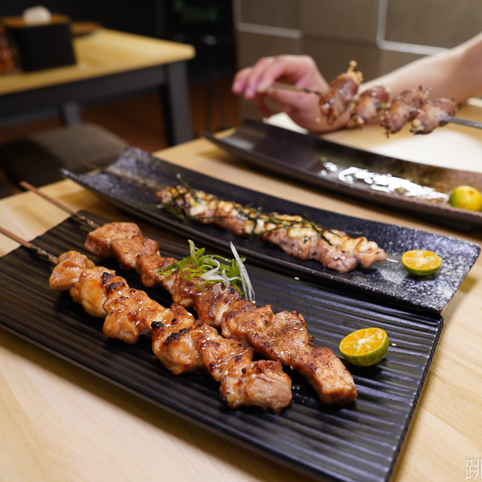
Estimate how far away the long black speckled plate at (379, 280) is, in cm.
44.1
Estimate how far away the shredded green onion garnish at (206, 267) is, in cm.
37.4
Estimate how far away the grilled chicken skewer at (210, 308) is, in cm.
33.3
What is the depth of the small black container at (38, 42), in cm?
87.0
